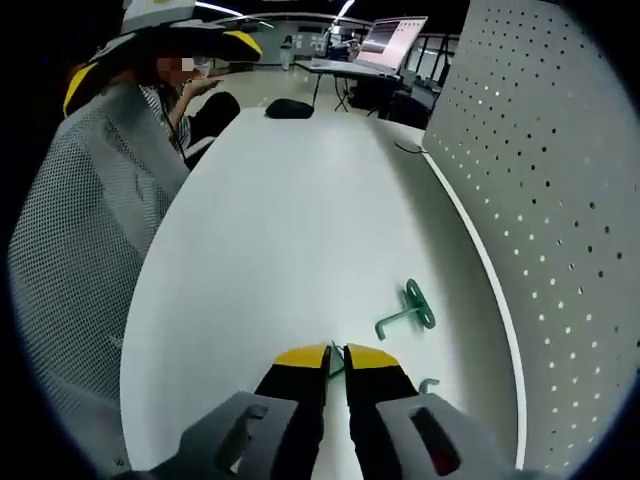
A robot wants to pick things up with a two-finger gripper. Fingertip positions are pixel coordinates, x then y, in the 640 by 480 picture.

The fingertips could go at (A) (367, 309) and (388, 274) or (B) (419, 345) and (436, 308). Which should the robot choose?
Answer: B

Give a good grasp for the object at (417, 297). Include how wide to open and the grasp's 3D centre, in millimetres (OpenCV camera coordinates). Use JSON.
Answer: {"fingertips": [[395, 340], [424, 285]], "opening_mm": 60, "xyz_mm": [65, 53, 159]}

